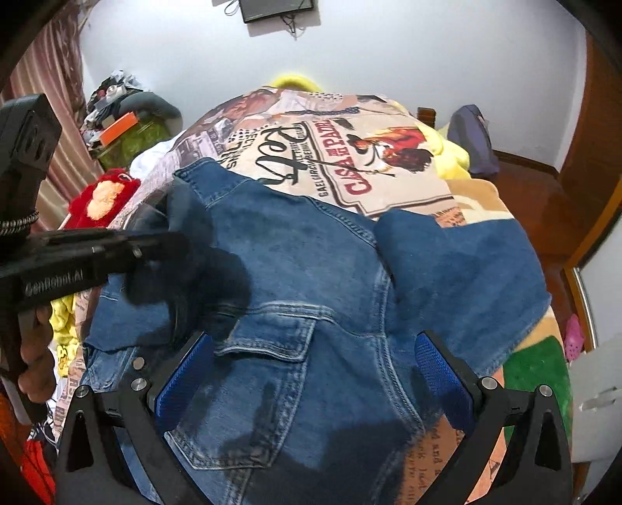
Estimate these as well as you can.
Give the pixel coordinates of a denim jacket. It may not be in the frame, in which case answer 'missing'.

(295, 279)

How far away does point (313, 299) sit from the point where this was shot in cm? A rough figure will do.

approx. 21 centimetres

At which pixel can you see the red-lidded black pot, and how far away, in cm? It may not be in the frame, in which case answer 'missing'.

missing

